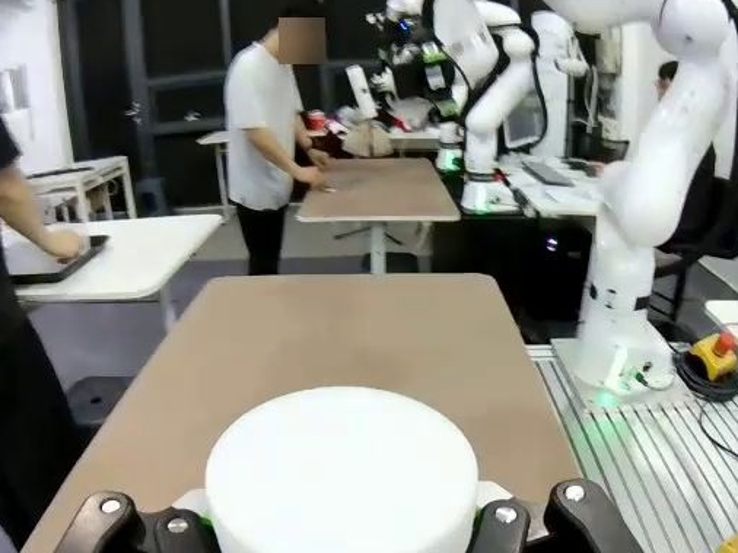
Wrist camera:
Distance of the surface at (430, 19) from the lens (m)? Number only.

0.70

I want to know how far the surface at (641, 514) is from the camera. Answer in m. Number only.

0.62

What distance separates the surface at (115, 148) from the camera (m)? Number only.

4.71

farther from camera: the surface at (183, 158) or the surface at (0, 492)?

surface at (183, 158)

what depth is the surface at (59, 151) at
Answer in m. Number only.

4.38

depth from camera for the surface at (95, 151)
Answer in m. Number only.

4.71

